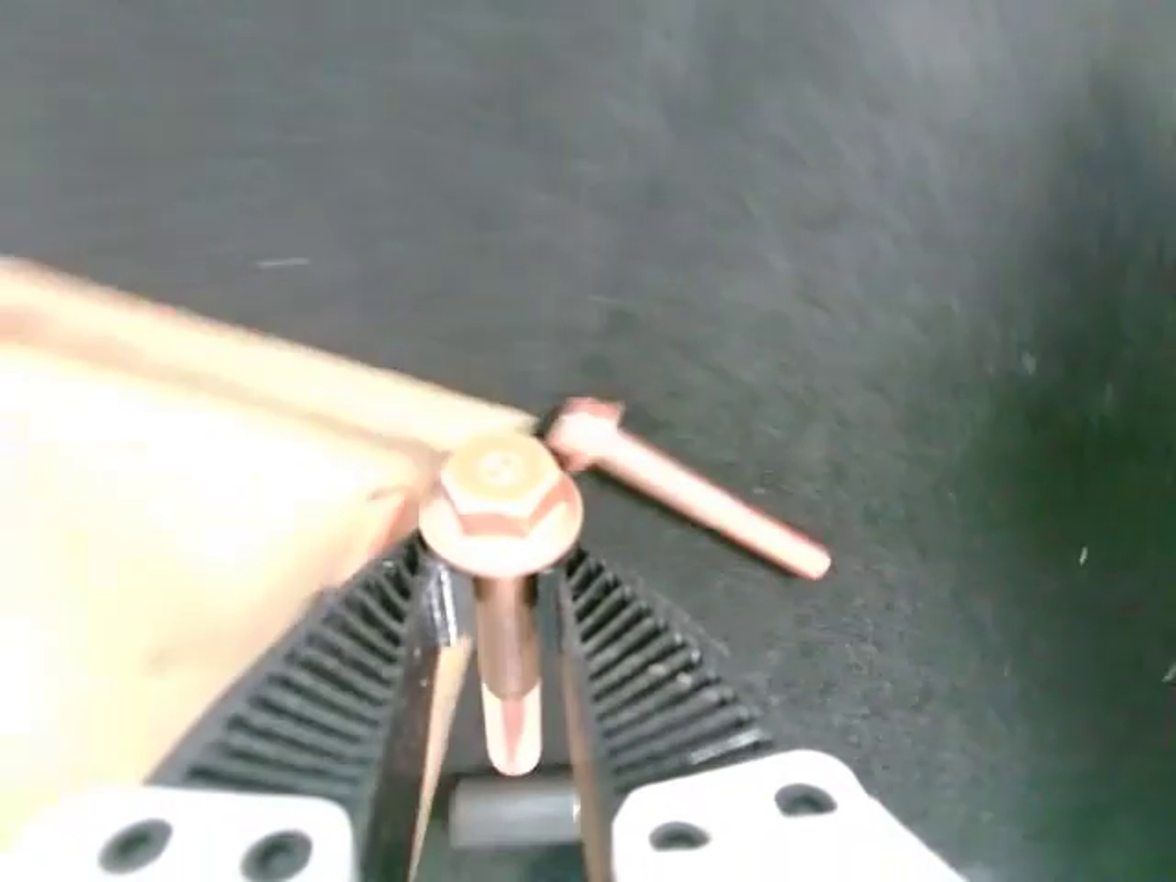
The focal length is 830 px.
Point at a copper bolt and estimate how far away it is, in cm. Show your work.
Pixel: (585, 436)
Endpoints: (556, 419), (798, 531)
Apparent size = sqrt((798 - 556)^2 + (531 - 419)^2) = 267 px
Actual size: about 6.5 cm
Depth = focal length * actual size / apparent size = 830 * 6.5 / 267 = 20.2 cm
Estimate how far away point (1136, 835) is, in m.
0.204
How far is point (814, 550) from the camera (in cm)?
20.5
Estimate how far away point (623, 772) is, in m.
0.085
